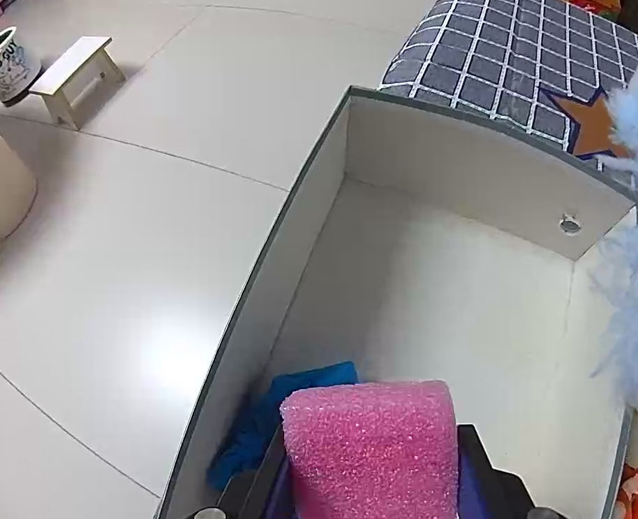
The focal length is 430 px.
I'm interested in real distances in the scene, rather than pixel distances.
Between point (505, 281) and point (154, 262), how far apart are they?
2.785 feet

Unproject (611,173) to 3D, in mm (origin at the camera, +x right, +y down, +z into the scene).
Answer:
(277, -96, 341)

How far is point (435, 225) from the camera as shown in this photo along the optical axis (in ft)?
1.02

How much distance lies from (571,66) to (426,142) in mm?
314

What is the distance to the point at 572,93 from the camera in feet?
1.28

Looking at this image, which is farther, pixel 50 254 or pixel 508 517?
pixel 50 254

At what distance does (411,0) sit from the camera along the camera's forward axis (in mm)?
1379

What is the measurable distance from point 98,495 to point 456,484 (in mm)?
930

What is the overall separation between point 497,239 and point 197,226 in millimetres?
810

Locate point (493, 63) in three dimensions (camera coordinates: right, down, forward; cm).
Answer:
(17.7, -21.8, 40.0)

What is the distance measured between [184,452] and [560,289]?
27.6 centimetres

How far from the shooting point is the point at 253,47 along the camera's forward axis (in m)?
1.30

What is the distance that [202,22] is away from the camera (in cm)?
143.2

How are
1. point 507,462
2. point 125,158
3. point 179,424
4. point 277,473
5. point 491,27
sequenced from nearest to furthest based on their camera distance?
point 277,473 < point 507,462 < point 491,27 < point 179,424 < point 125,158

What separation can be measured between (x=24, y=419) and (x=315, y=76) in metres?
1.21

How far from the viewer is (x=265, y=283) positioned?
0.22 m

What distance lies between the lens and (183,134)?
1142 millimetres

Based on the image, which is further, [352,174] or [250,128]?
[250,128]

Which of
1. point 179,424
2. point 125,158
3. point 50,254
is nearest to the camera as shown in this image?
point 179,424

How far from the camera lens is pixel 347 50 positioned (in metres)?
1.25

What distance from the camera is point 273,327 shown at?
26.2cm

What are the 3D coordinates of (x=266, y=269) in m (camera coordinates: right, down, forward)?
(-0.026, 0.004, 0.208)
